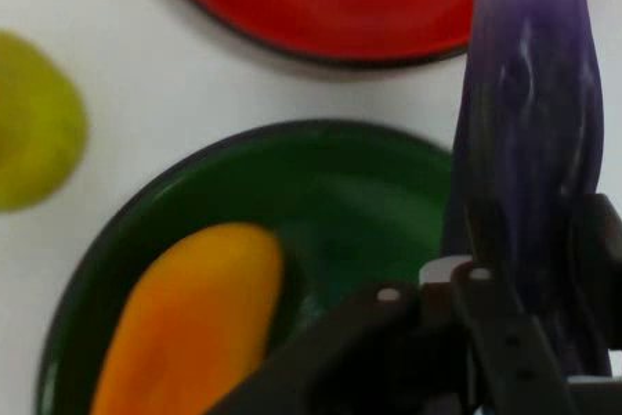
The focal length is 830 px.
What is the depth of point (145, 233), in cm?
34.8
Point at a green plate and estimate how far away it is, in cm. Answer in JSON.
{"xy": [325, 192], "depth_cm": 36.4}
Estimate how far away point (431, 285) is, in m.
0.156
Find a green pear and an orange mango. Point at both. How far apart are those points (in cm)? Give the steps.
Green pear: at (14, 123), depth ≈ 32.4 cm
Orange mango: at (187, 356), depth ≈ 31.6 cm
Gap in the image plane ≈ 11.1 cm
Depth gap = 32.4 - 31.6 = 0.8 cm
Distance = sqrt(gap in the image plane^2 + depth gap^2) = sqrt(11.1^2 + 0.8^2) = 11.1 cm
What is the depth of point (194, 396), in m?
0.313
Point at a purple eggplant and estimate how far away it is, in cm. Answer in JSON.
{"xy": [532, 108], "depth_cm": 18.6}
